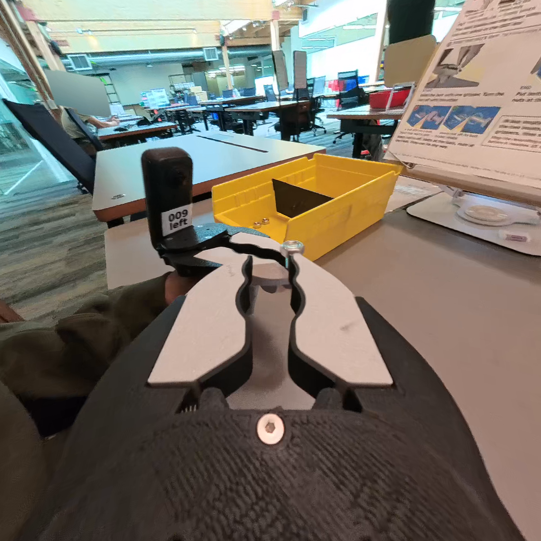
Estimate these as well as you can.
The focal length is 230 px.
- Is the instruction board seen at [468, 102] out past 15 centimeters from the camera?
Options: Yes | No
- Yes
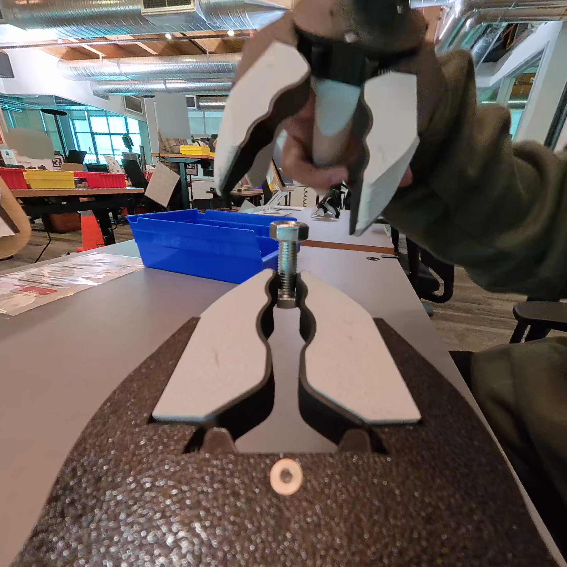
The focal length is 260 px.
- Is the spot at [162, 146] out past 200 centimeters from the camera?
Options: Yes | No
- Yes
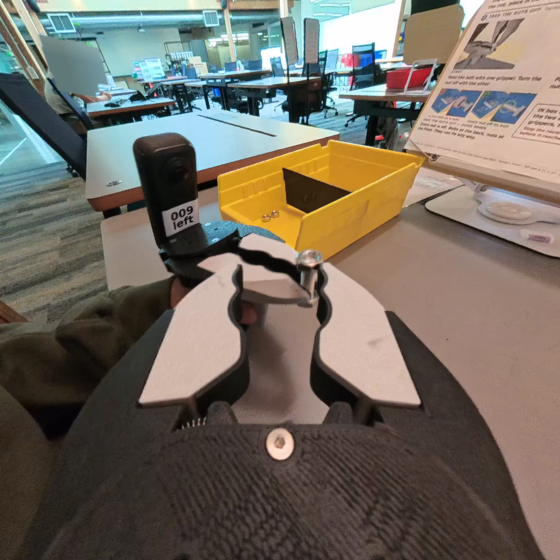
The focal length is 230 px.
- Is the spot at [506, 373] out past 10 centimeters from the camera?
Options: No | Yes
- Yes
